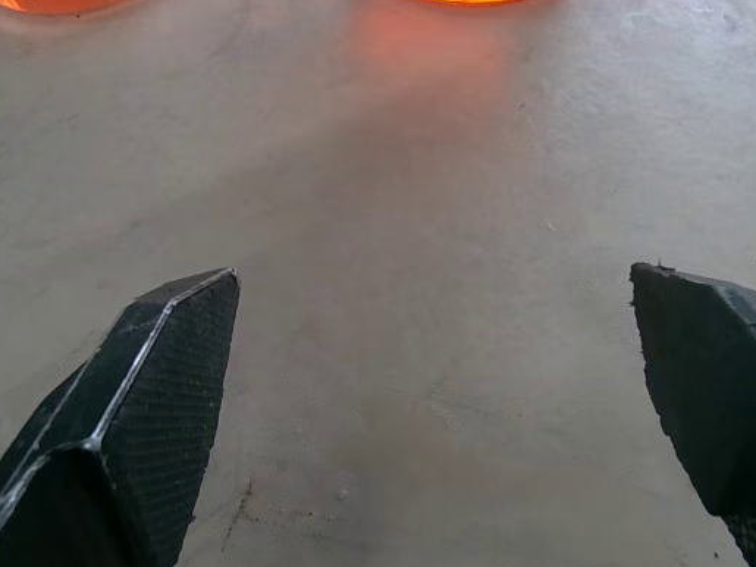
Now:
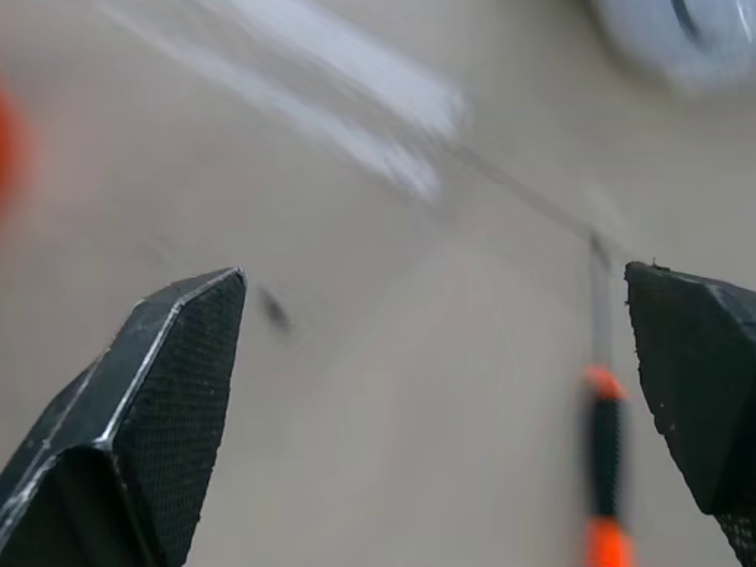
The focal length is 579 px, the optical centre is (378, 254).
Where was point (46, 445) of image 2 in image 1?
on the gripper
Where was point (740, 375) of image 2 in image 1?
on the gripper
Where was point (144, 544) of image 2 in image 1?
on the gripper
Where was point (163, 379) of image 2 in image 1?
on the gripper
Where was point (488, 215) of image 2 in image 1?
out of view
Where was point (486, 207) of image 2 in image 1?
out of view
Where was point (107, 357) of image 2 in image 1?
on the gripper
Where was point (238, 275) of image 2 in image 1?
on the gripper
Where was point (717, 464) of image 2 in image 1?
on the gripper
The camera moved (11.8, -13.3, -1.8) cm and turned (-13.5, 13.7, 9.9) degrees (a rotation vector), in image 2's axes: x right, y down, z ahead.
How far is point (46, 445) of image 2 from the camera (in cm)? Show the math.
In image 1: it moves with the camera, so can't triangulate
Depth by eye: about 5.7 cm
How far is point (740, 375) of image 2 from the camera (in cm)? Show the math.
In image 1: it moves with the camera, so can't triangulate
Depth by eye: about 7.0 cm
